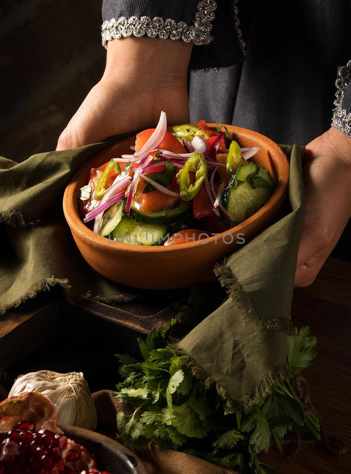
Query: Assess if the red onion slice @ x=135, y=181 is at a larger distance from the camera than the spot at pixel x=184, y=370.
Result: yep
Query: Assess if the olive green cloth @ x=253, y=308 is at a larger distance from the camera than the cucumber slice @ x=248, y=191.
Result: nope
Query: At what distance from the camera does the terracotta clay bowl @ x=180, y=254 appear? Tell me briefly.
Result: It's about 0.53 meters away.
